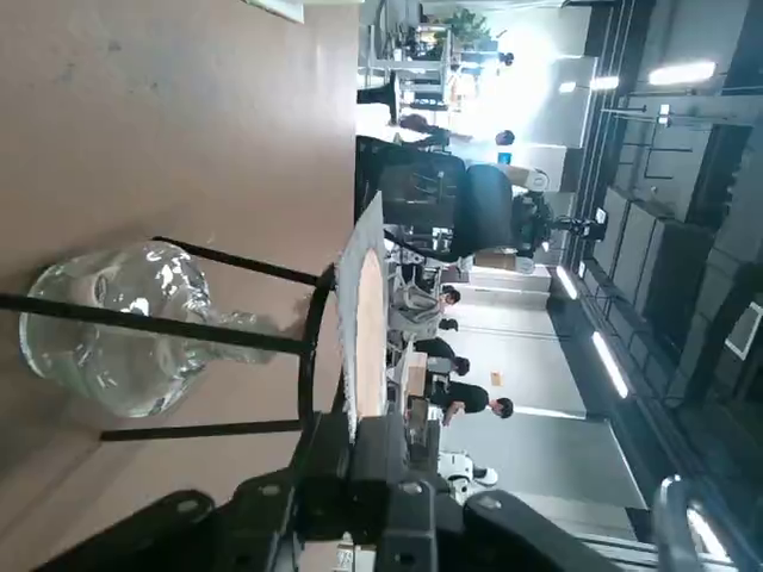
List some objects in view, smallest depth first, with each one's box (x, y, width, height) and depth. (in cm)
1. clear glass vase: [20, 242, 264, 176], 18.9 cm
2. black office chair: [385, 164, 138, 99], 178.0 cm
3. black office chair: [355, 136, 111, 92], 181.3 cm
4. cardboard box: [407, 353, 20, 43], 282.7 cm
5. green potted plant: [443, 8, 48, 42], 544.3 cm

